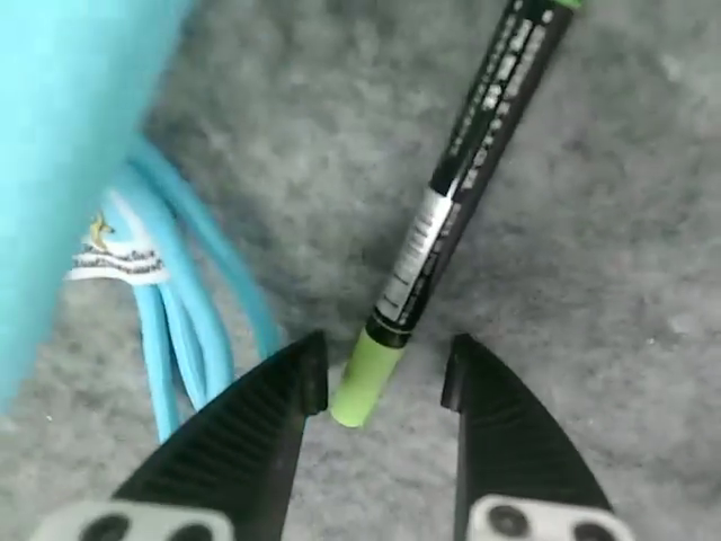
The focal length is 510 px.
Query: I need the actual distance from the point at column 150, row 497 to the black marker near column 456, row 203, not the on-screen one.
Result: Estimated: 71 mm.
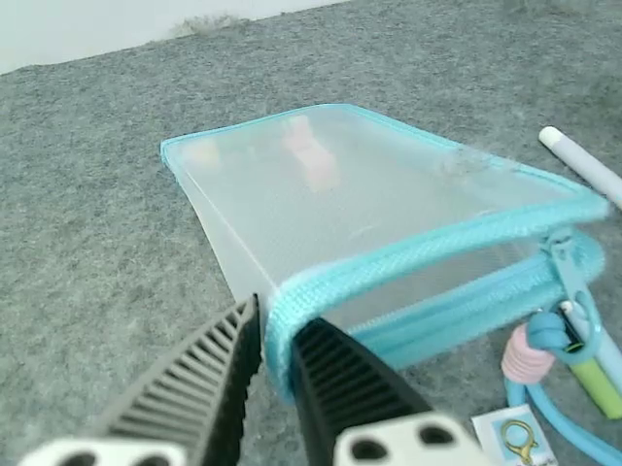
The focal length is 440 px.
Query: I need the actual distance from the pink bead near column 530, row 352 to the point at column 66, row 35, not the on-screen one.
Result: Estimated: 415 mm.
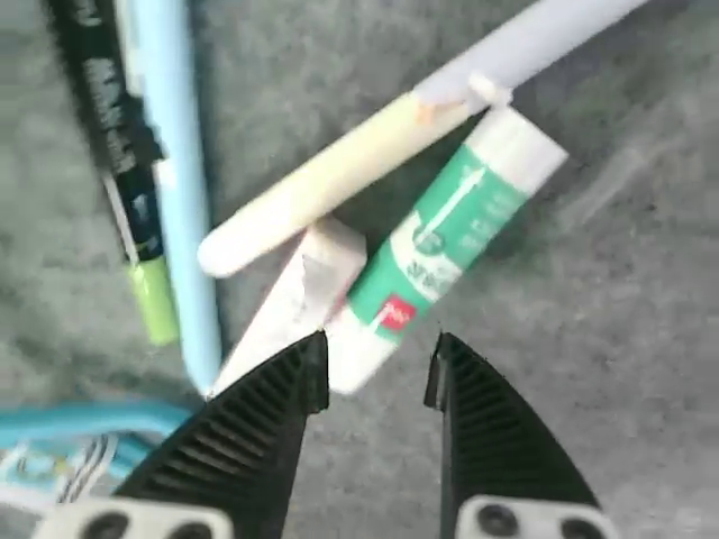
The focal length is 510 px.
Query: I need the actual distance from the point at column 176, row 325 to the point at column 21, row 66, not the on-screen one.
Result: Estimated: 72 mm.
